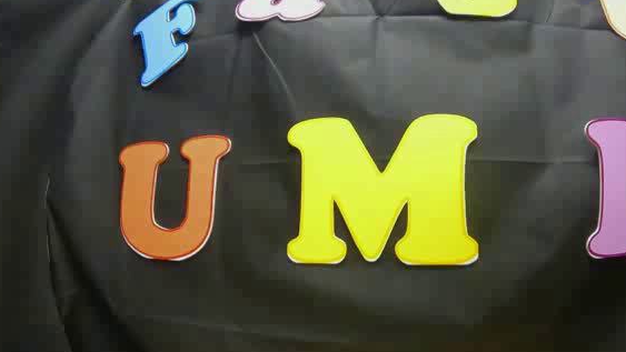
From the lens, the spot at (425,283) is about 0.61 meters away.
Judging by eye, the spot at (297,37) is 0.77 meters from the camera.
Looking through the camera, the spot at (446,56) is about 0.68 meters away.
The z-distance from the camera to the spot at (199,164) is 0.77 meters.
Measured from the camera, the spot at (306,103) is 0.74 meters away.
